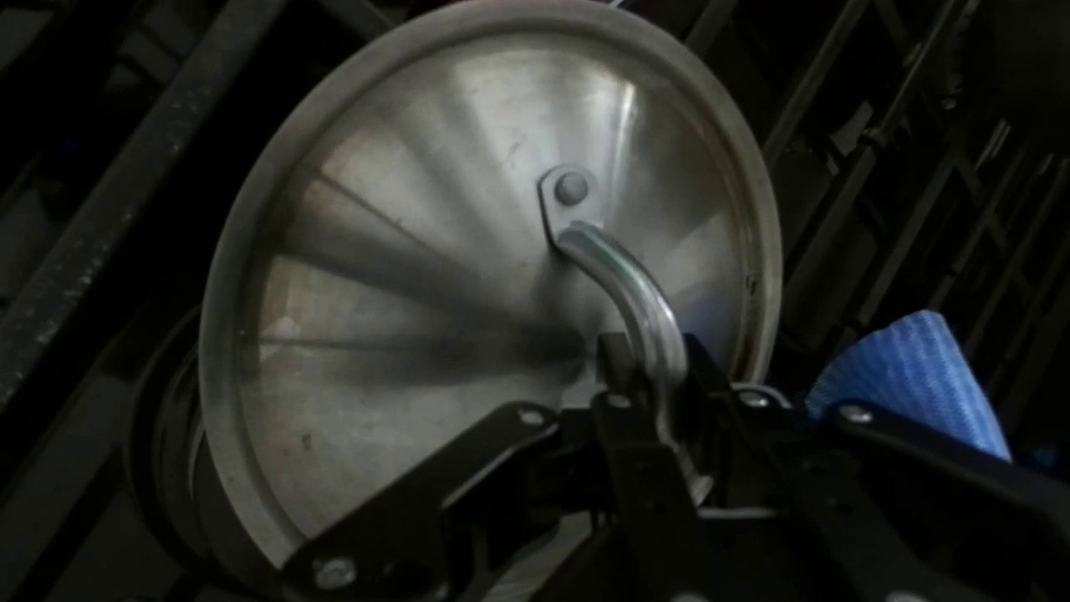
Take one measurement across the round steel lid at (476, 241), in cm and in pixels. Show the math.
Real size: about 16.9 cm
Edges: (199, 350), (751, 134)
Size in the image = sqrt((751 - 199)^2 + (350 - 134)^2) = 593 px
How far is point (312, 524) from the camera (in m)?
0.16
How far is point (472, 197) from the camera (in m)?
0.16
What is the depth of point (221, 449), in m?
0.15
